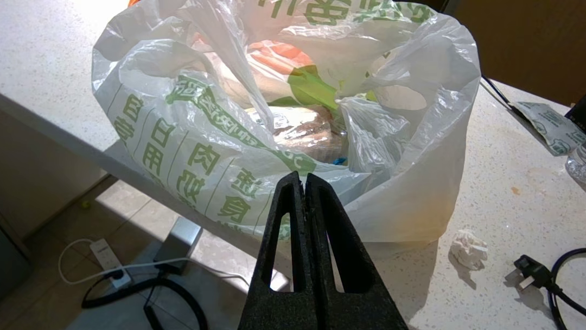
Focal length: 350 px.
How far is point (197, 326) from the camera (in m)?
1.134
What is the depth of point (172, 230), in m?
1.319
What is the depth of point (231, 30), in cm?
39.5
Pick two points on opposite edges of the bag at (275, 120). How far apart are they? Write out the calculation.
Real size: about 33.7 cm
Opposite edges: (110, 120), (467, 120)
Size in the image = 467 - 110 = 357 px
